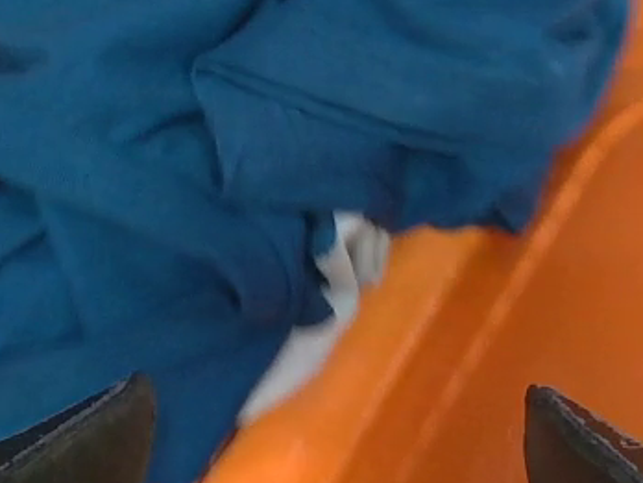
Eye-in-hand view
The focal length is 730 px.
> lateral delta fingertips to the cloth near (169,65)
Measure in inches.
left 2.1
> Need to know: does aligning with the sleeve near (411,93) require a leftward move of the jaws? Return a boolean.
false
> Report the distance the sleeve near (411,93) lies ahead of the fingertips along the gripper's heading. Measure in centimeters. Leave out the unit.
12.4
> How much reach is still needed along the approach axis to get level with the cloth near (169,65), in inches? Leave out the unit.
4.3
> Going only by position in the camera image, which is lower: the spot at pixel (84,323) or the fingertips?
the fingertips
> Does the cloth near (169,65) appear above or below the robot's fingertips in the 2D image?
above
